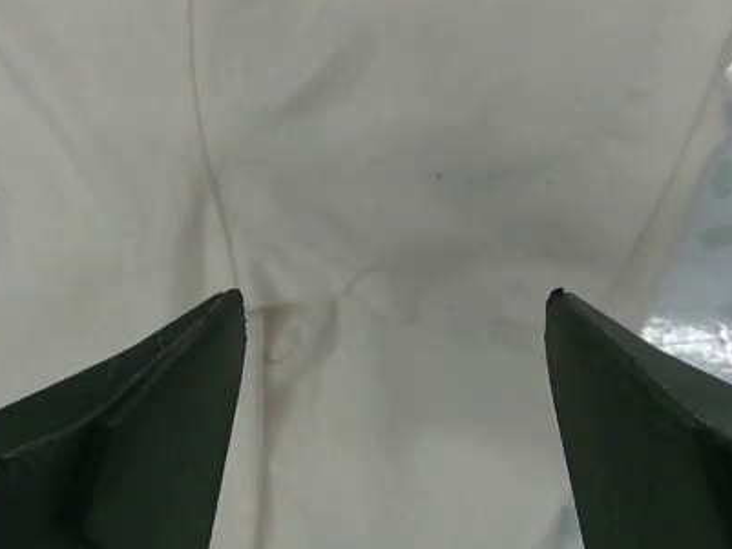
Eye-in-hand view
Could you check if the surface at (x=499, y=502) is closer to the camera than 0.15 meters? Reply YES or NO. NO
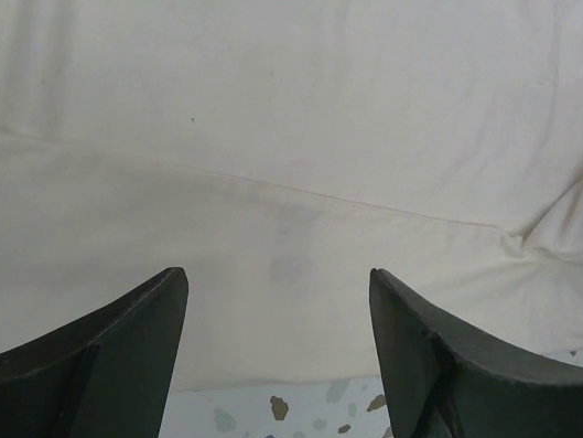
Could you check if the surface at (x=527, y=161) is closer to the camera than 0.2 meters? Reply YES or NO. NO
